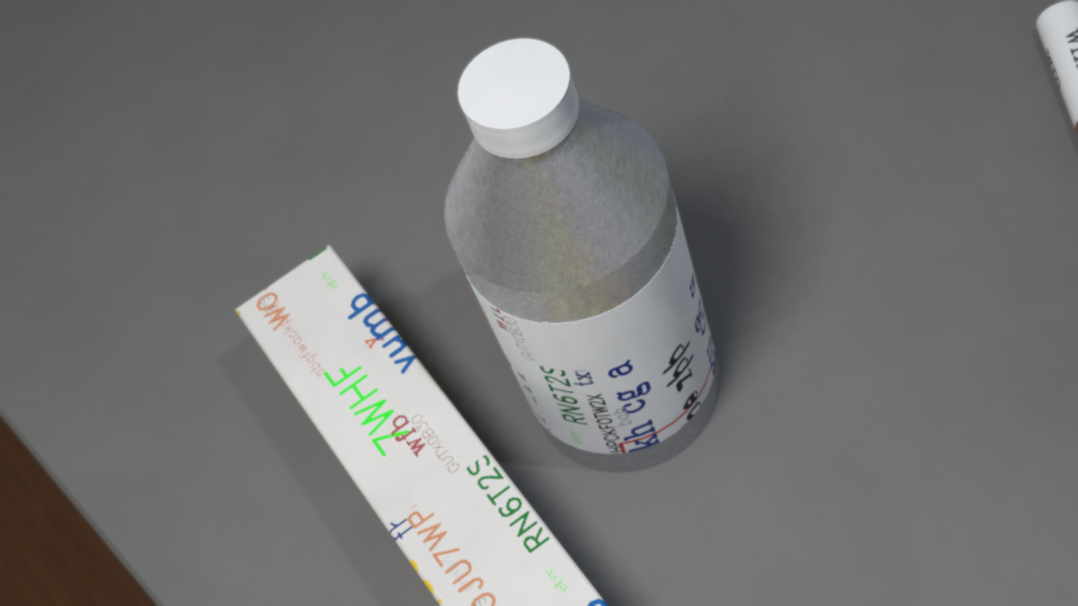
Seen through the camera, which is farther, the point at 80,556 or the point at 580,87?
the point at 80,556

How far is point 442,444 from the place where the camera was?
0.507m

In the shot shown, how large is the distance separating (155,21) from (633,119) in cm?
23.3

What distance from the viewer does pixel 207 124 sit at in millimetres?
665

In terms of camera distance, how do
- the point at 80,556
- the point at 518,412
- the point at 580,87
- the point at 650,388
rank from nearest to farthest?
1. the point at 650,388
2. the point at 518,412
3. the point at 580,87
4. the point at 80,556

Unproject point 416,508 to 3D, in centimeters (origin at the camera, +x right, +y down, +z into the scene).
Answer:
(-3.9, 6.5, 49.8)

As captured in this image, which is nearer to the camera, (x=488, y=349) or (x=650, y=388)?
(x=650, y=388)

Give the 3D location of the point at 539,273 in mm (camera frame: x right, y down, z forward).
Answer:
(0, -8, 438)

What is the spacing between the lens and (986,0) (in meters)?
0.608

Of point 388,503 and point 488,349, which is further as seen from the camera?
point 488,349

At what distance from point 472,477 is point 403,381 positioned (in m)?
0.045

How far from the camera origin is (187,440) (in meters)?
0.584

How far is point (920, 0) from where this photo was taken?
615 millimetres

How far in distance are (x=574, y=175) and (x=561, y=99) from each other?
2.6cm

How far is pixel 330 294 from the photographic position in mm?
549

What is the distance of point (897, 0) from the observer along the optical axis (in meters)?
0.618

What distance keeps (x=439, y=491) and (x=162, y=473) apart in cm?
13.4

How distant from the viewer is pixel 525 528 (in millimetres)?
486

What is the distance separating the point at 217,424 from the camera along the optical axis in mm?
585

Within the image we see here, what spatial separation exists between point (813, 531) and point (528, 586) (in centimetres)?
10.0

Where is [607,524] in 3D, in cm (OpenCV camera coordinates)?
(2.3, 7.4, 52.9)

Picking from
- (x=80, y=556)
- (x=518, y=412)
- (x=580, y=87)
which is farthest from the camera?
(x=80, y=556)
